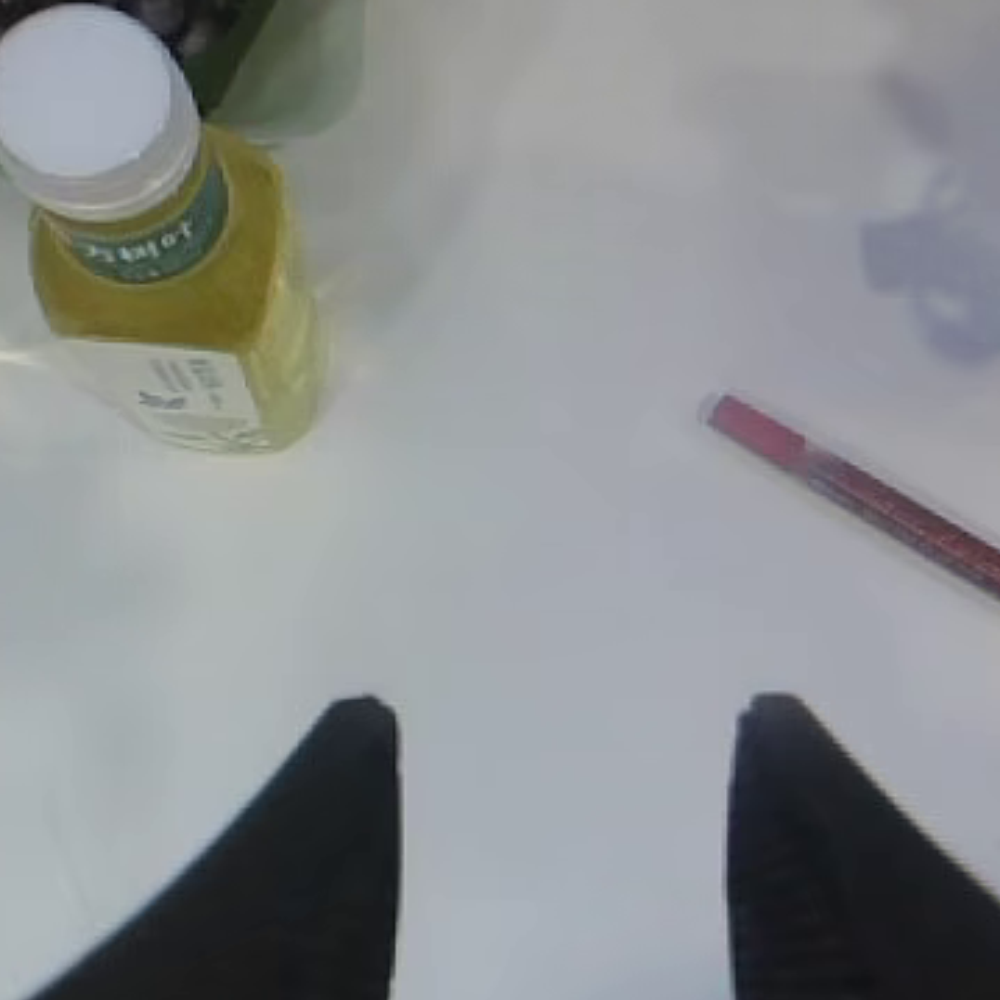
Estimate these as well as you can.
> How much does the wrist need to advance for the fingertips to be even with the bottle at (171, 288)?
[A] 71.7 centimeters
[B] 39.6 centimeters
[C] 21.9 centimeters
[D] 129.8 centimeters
[C] 21.9 centimeters
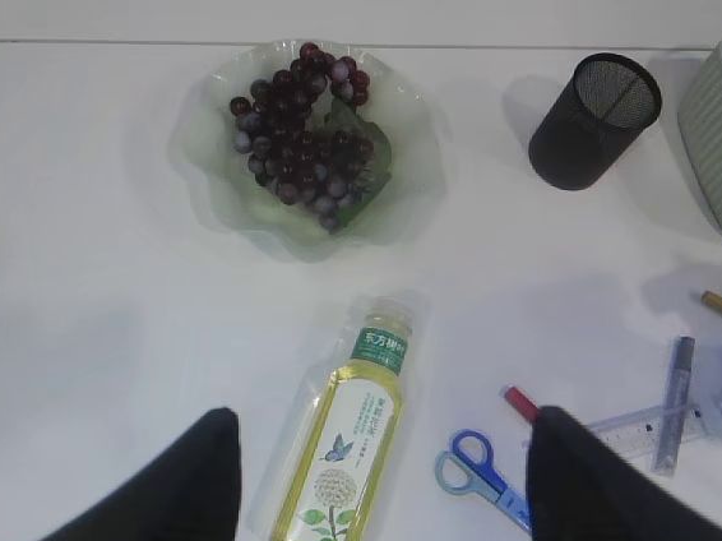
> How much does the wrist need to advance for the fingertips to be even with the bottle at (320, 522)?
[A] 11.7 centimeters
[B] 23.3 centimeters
[B] 23.3 centimeters
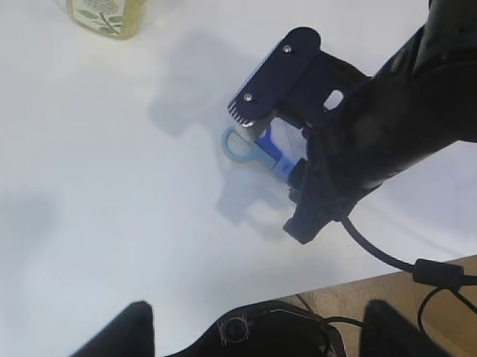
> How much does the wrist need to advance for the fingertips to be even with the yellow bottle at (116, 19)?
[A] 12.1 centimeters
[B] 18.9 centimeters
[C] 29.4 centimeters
[C] 29.4 centimeters
